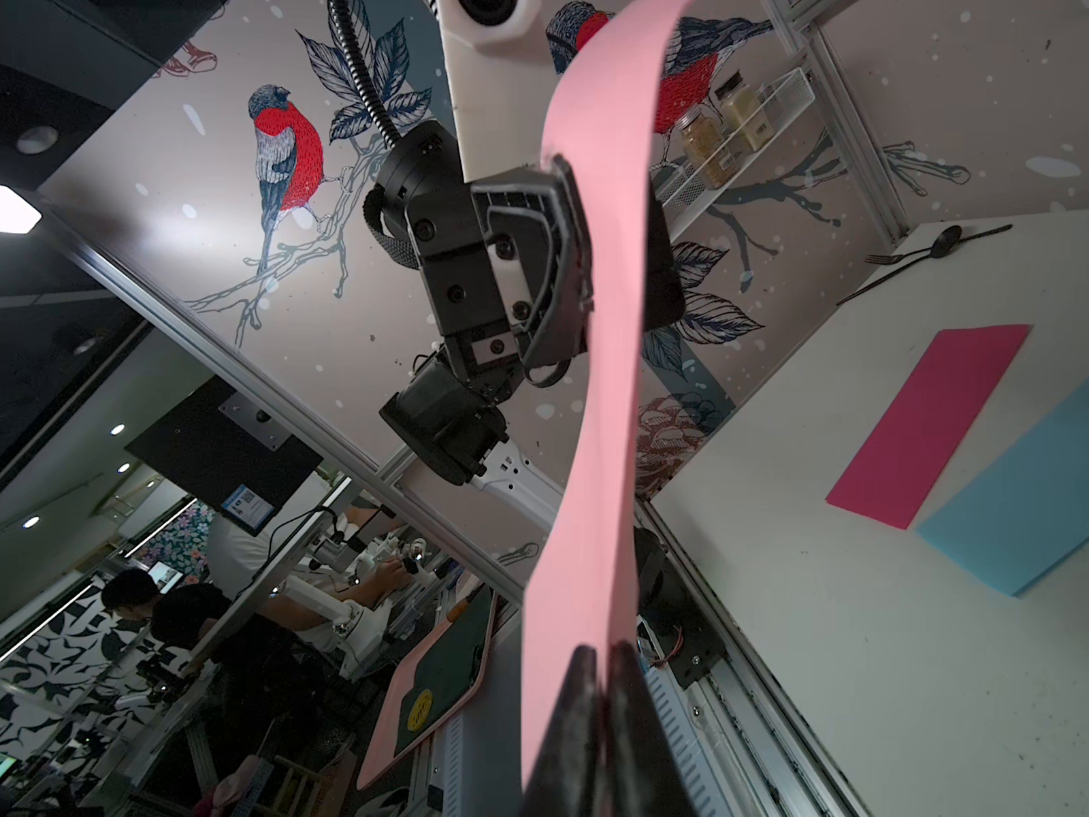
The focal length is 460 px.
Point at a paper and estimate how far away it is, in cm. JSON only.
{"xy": [882, 489], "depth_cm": 55.7}
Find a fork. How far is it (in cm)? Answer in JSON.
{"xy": [873, 259], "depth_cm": 86.4}
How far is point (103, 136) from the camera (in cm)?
61.3
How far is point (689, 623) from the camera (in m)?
0.61
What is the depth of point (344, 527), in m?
0.93
